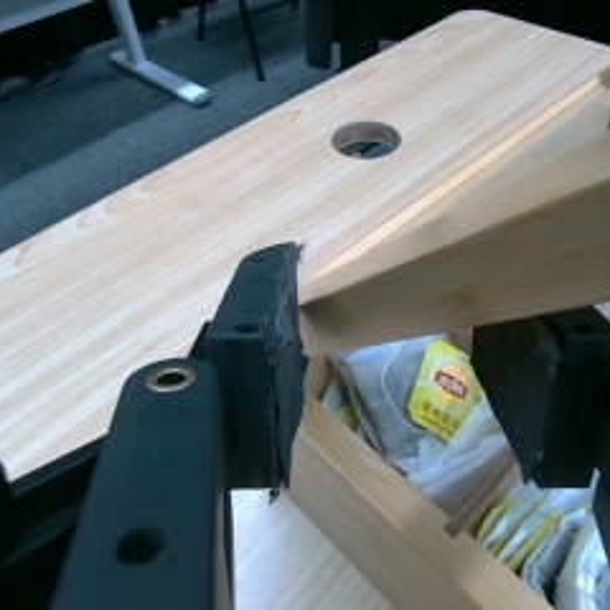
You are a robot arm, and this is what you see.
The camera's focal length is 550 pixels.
Depth of the yellow tag near <446, 395> from the viewer? Tell me briefly.
The range from the camera to the yellow tag near <446, 395> is 19.3 centimetres.

How wide do my fingers need to spread to hold the yellow tag near <446, 395>? Tell me briefly.
For the yellow tag near <446, 395>, the width is 2.3 centimetres.

